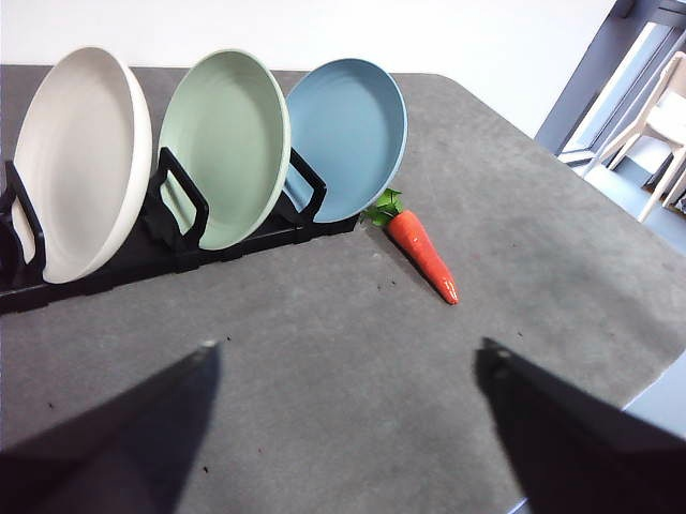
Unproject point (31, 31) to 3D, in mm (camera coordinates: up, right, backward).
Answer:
(302, -425, -647)

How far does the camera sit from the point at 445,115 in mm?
1012

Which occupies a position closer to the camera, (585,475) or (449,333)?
(585,475)

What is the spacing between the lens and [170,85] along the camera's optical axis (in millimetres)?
751

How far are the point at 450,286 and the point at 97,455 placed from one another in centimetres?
54.1

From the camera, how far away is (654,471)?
0.227ft

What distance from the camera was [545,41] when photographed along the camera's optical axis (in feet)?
4.394

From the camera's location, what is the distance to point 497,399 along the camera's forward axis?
0.391 feet

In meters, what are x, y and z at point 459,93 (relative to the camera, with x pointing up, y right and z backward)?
(0.382, 0.252, -1.132)

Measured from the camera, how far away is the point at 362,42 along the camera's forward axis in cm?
100.0

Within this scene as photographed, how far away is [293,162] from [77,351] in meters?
0.310

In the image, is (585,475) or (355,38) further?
(355,38)

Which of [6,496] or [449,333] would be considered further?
[449,333]

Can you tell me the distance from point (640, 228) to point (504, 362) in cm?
95.7

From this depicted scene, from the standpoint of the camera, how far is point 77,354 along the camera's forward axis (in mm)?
397

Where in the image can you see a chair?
(664, 129)

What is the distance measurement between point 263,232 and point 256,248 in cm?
2.0

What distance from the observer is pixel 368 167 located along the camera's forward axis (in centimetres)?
57.0
